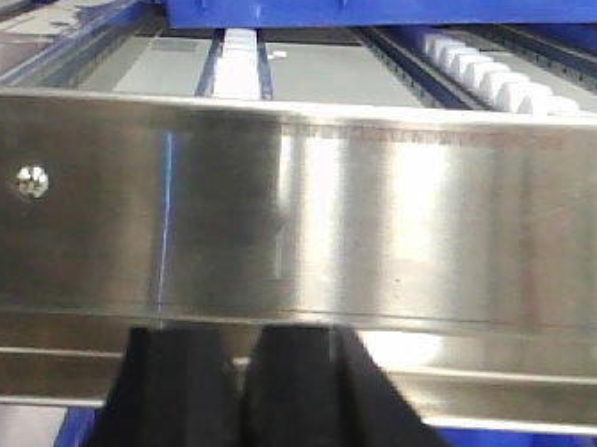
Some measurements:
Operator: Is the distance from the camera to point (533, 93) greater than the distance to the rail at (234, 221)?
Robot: Yes.
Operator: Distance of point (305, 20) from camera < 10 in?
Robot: No.
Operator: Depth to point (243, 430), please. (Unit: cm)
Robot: 9.4 cm.
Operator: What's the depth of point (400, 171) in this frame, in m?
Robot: 0.245 m.
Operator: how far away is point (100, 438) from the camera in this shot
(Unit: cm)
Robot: 9.0 cm.
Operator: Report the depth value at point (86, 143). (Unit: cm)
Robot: 23.9 cm.
